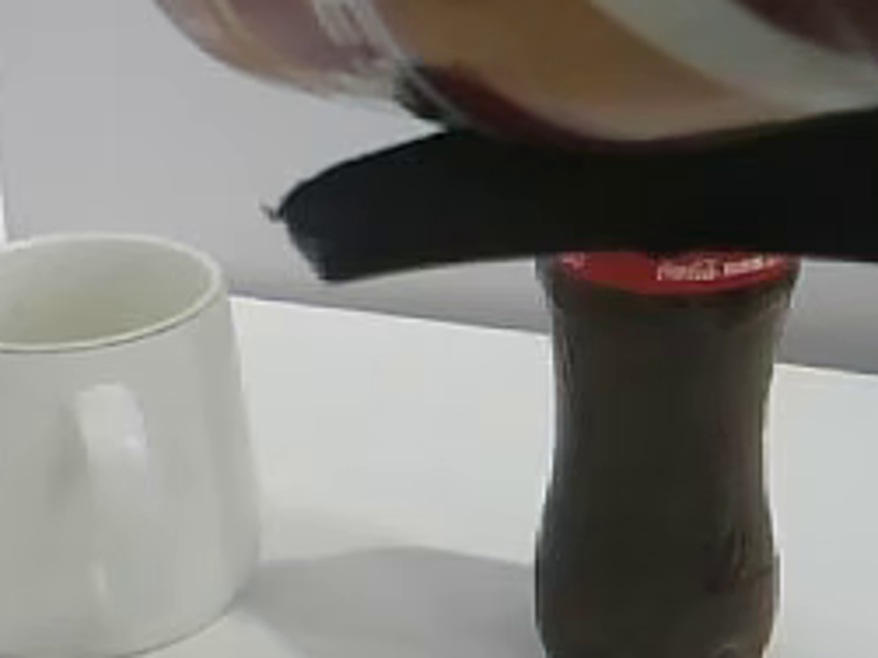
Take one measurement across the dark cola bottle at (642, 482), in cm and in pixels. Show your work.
Physical size ≈ 5.4 cm
Opposite edges: (552, 480), (769, 485)
Apparent size = √((769 − 552)² + (485 − 480)²) = 217 px
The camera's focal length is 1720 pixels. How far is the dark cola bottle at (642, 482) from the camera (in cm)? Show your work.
Distance = focal length × physical size / apparent size = 1720 × 5.4 / 217 = 42.8 cm
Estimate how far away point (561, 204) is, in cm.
16.9
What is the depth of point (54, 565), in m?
0.437
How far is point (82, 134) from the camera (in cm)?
69.8
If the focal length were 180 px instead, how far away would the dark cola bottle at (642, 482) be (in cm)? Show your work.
Distance = focal length × physical size / apparent size = 180 × 5.4 / 217 = 4.5 cm
